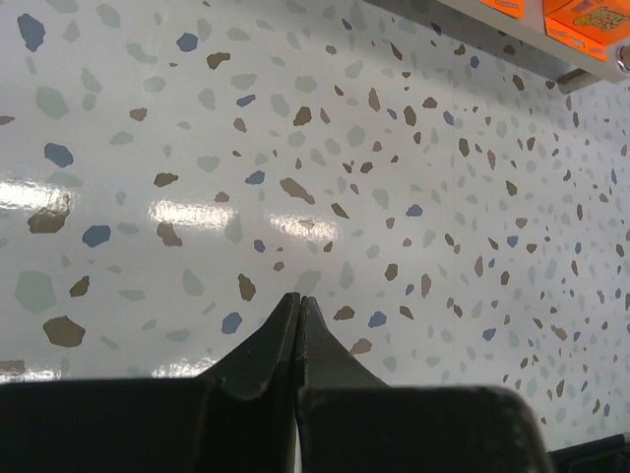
Which one is more distant from the lens: pixel (47, 39) or pixel (578, 98)? Pixel (578, 98).
Which one is more distant from the lens: pixel (131, 268) or pixel (323, 93)? Pixel (323, 93).
Which one is more distant from the lens: pixel (347, 191) or pixel (272, 344)? Pixel (347, 191).
distance from pixel (578, 98) to pixel (358, 192)? A rough figure will do. 37 cm.
Say the depth of pixel (358, 192). A rough figure will do. 32 cm.
Q: distance between pixel (347, 191) and pixel (323, 93)? A rough figure will do. 8 cm.
